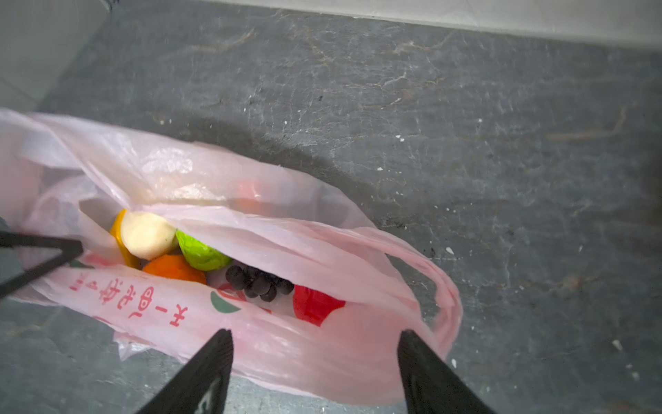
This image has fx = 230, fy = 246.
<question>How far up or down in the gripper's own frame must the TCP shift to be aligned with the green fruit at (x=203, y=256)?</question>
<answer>You'd move 2.5 inches down.</answer>
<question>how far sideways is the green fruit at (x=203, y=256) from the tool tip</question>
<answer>My estimate is 4.5 inches to the left.</answer>
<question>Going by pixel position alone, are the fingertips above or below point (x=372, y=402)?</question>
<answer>The fingertips appear above point (x=372, y=402) in the image.</answer>
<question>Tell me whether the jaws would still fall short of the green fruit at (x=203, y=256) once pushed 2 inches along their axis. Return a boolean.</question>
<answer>True</answer>
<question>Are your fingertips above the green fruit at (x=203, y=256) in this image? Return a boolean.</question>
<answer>False.</answer>
